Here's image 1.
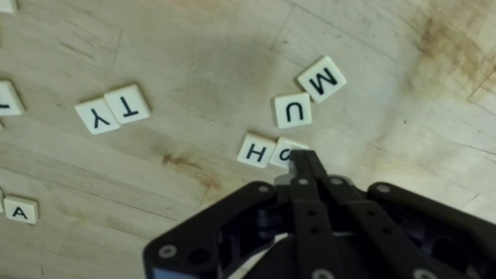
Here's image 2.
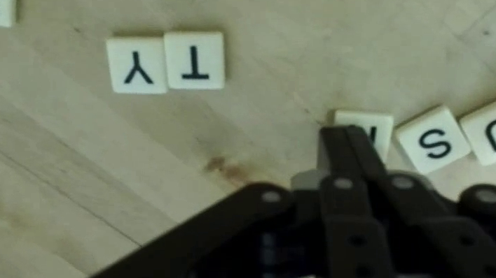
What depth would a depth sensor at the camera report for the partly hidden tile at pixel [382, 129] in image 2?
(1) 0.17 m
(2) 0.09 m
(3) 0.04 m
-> (1)
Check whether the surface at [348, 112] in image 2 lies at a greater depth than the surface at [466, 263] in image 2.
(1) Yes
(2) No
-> (1)
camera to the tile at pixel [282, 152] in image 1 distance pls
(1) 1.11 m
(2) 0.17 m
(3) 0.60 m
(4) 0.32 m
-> (2)
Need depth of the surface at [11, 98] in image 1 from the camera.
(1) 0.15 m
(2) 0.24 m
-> (1)
